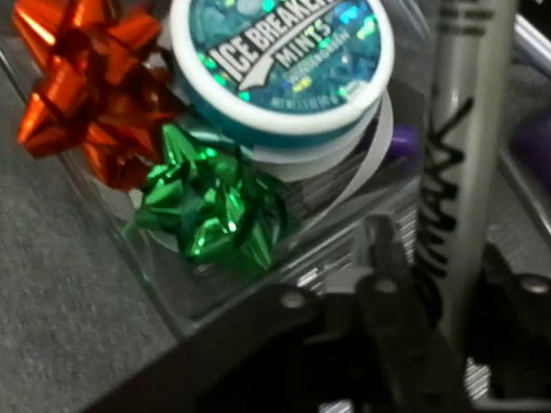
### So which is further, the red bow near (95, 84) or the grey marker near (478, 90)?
I'd go with the red bow.

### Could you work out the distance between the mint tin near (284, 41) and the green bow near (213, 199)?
Close to 5.9 cm.

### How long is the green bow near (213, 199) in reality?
Looks like 5.6 cm.

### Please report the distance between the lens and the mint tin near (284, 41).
Around 22.2 cm.

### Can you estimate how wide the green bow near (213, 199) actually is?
4.0 cm wide.

